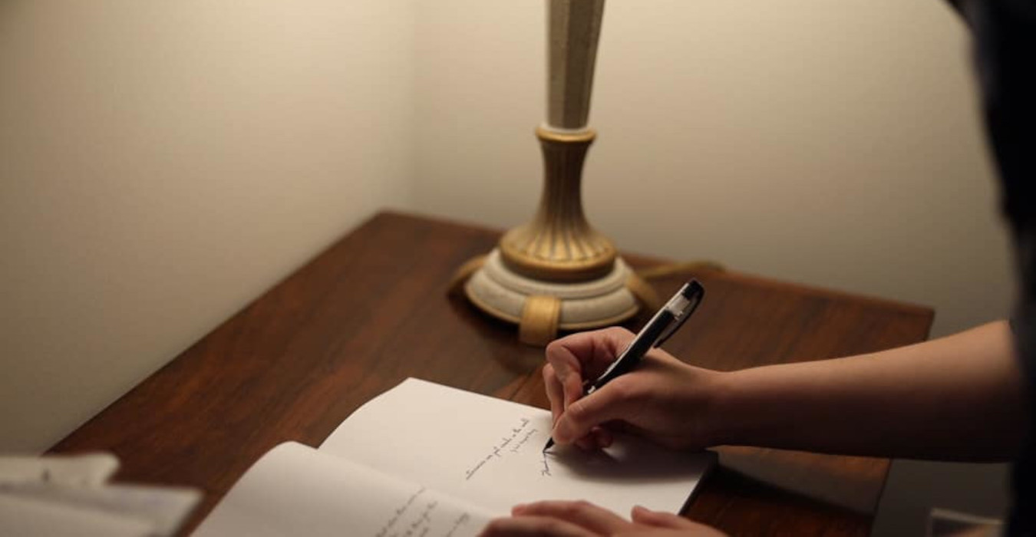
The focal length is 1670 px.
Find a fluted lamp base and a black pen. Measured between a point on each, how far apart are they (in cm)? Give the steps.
Fluted lamp base: at (551, 298), depth ≈ 118.1 cm
Black pen: at (651, 335), depth ≈ 101.3 cm
Difference in the image plane ≈ 6.0 cm
Depth difference = 118.1 − 101.3 = 16.8 cm
Distance = √(difference in the image plane² + depth difference²) = √(6.0² + 16.8²) = 17.8 cm
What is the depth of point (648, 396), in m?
1.01
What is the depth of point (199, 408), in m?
1.07
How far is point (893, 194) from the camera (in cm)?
133.4
